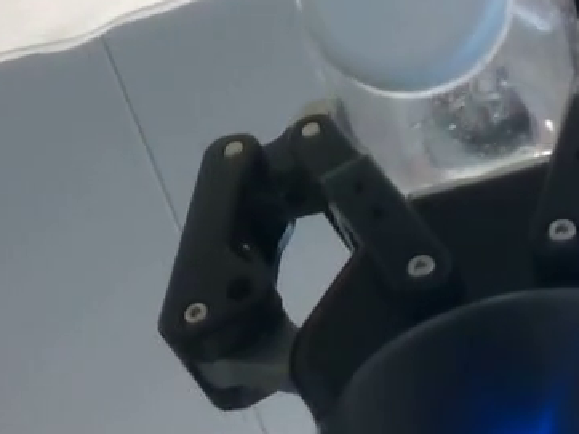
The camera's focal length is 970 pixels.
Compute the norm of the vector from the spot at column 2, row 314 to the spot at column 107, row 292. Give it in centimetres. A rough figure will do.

11 cm.

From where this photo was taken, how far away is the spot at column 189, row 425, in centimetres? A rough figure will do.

112 cm.

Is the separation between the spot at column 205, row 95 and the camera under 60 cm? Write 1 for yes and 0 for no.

0

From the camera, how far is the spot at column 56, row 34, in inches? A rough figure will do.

21 in.

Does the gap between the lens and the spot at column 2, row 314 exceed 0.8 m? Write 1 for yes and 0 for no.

1

